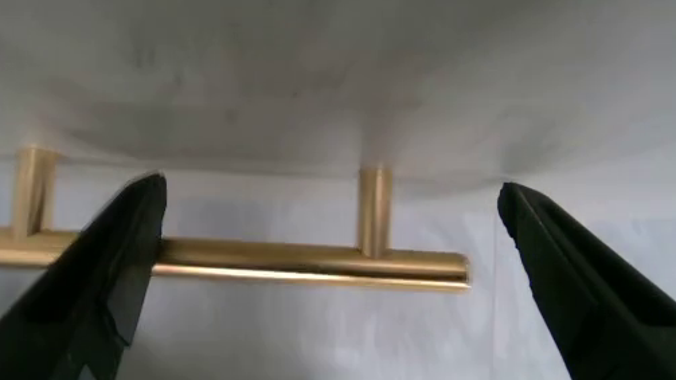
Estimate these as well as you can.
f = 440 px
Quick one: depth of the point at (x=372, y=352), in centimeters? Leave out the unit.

52

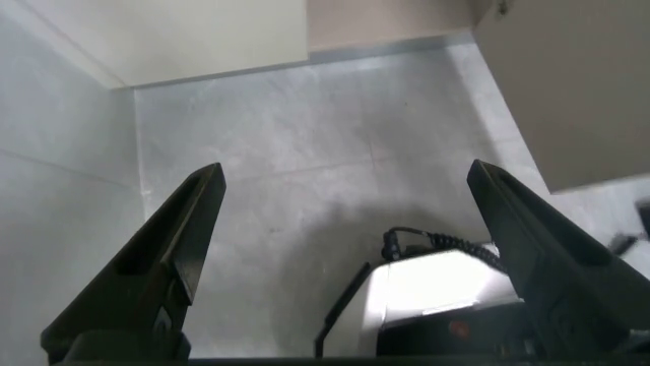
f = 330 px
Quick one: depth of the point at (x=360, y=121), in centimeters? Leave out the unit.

81

